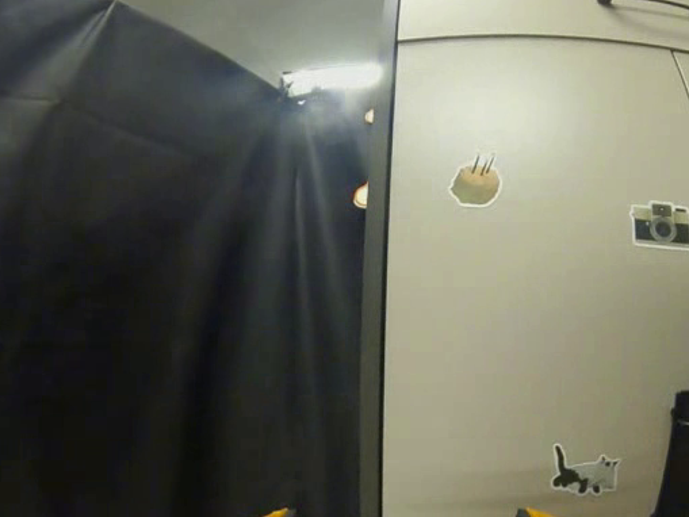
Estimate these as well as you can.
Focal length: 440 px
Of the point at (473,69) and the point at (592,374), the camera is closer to the point at (592,374).
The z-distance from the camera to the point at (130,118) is 24.3 inches.
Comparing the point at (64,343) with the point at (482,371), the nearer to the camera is the point at (482,371).
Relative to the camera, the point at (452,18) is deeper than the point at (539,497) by 4.5 inches.
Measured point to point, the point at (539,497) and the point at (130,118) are 30.2 inches apart.
